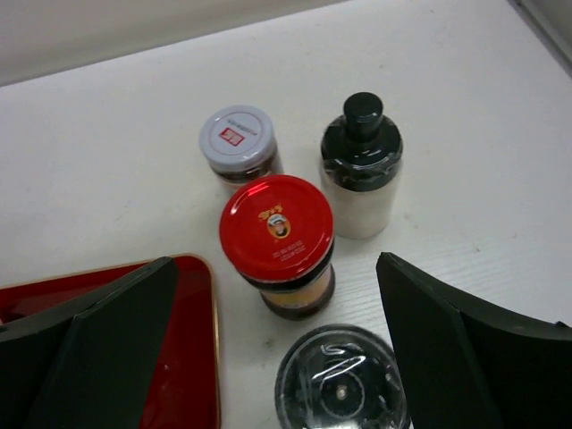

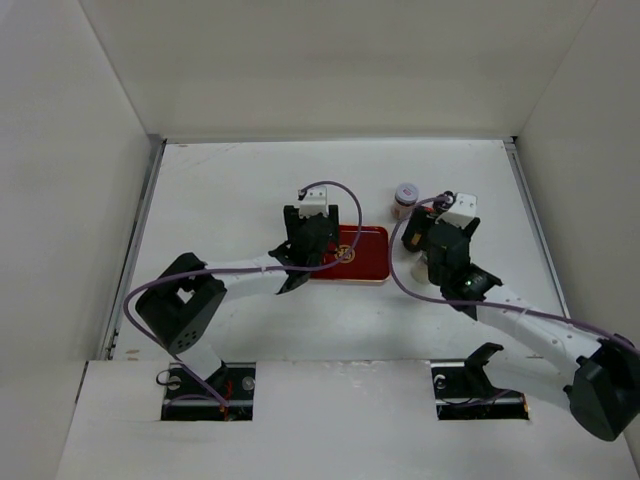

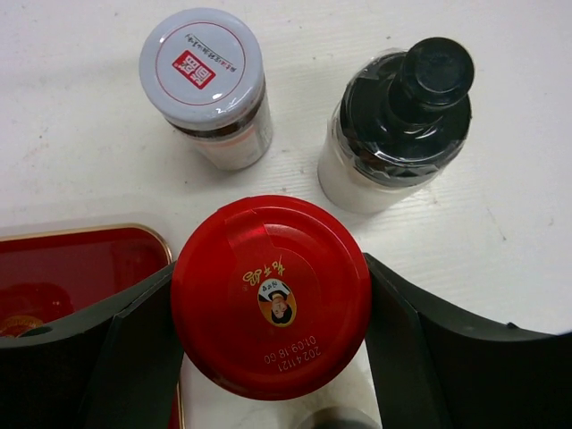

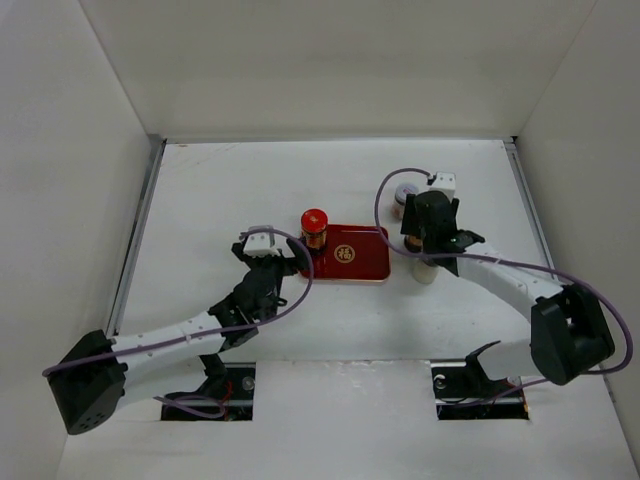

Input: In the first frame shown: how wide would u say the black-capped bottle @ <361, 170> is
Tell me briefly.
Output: About 5.6 centimeters, judging by the image.
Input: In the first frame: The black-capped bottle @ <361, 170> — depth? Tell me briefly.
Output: Depth: 23.6 centimeters.
